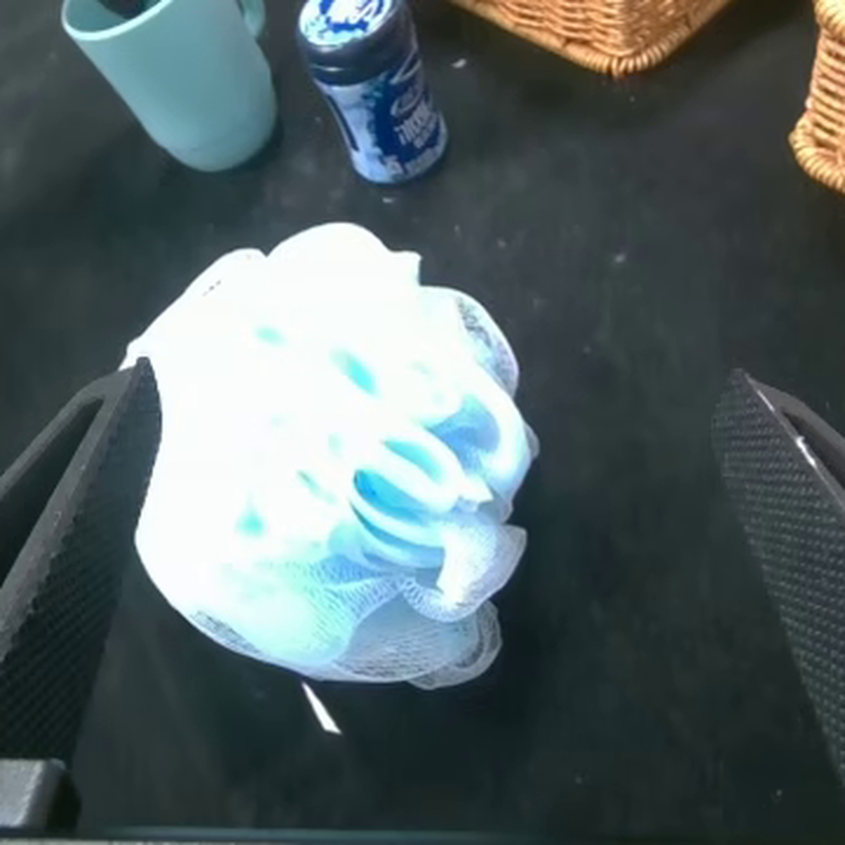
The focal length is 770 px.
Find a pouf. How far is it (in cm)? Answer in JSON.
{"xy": [339, 447], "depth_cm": 20.0}
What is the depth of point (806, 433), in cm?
10.4
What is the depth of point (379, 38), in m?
0.310
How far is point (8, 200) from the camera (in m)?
0.480
